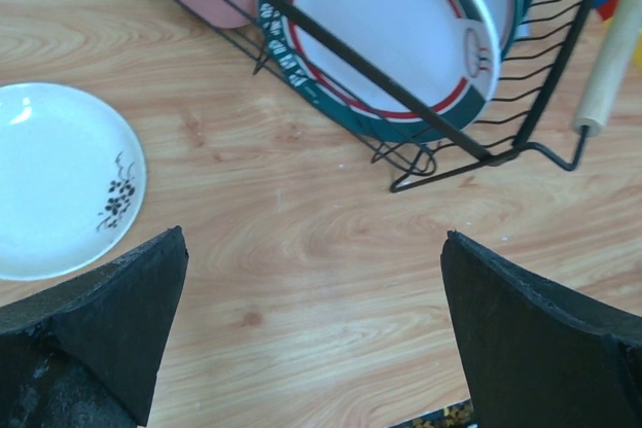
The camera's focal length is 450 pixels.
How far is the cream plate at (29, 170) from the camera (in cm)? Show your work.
Actual span ~ 15.0 cm
Opposite edges: (28, 83), (28, 279)
Span in pixels = 279 - 83 = 196 px
Distance from the camera = focal length * actual span / span in pixels = 450 * 15.0 / 196 = 34.4 cm
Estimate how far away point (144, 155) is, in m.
0.373
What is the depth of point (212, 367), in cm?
35.1
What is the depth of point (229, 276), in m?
0.372
